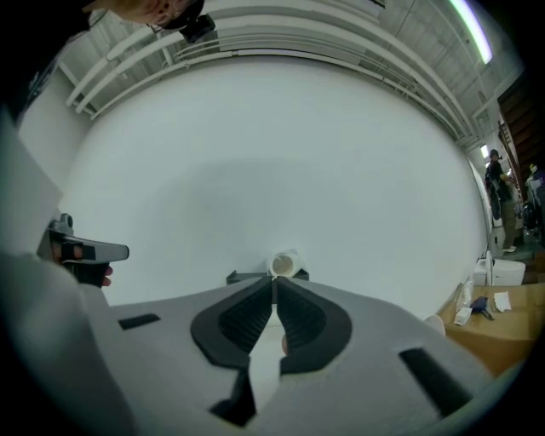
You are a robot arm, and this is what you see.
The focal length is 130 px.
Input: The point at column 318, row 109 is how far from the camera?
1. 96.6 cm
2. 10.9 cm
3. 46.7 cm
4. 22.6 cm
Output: 3.
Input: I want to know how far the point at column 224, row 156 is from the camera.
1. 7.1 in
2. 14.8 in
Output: 2.
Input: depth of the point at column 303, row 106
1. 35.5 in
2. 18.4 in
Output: 2.
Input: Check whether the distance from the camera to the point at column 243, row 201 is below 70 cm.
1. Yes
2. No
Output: 1.
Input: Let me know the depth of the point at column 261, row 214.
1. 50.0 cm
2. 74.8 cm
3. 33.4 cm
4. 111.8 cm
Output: 3.
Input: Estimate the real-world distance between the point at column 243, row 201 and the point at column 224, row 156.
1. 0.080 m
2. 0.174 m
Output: 2.
